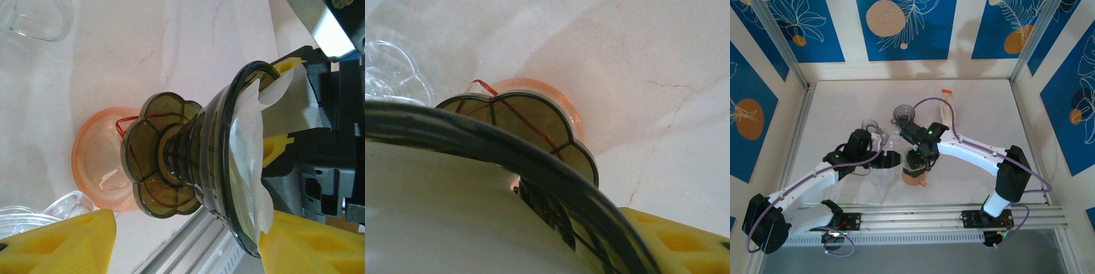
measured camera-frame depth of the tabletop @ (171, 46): 0.306 meters
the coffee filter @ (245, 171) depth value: 0.088 meters
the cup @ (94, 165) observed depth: 0.216 meters
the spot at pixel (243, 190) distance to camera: 0.088 meters
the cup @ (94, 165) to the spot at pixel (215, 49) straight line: 0.282 meters
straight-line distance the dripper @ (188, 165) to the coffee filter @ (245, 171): 0.047 meters
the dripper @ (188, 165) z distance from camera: 0.129 meters
